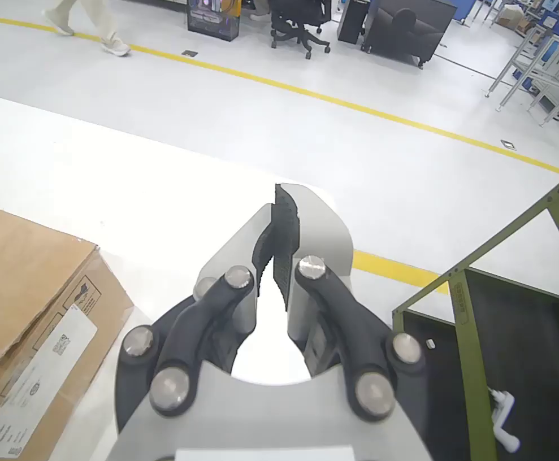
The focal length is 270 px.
### Please tell me the depth of point (269,52) as seen from the camera. (Unit: cm) Roughly is fine. Write numbers in words.
two hundred forty-five centimetres

### How far does the camera sit from the green metal cart @ (521,313)? (Unit: cm) Roughly is fine. Write numbers in words.
seventy-two centimetres

### How far away from the viewer does point (146,131) sit? (Unit: cm) Roughly is fine. Write numbers in words.
one hundred fifty-two centimetres

